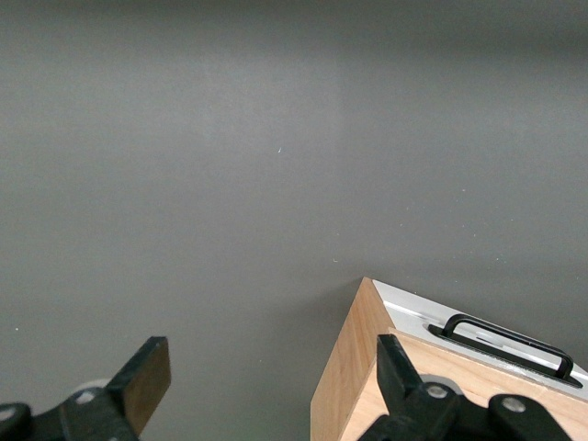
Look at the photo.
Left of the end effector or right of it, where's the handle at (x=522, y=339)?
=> right
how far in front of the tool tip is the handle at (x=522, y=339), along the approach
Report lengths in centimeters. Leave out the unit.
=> 27.6
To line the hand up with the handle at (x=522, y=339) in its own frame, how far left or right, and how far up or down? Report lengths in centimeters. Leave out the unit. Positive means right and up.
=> 29.6, -10.8
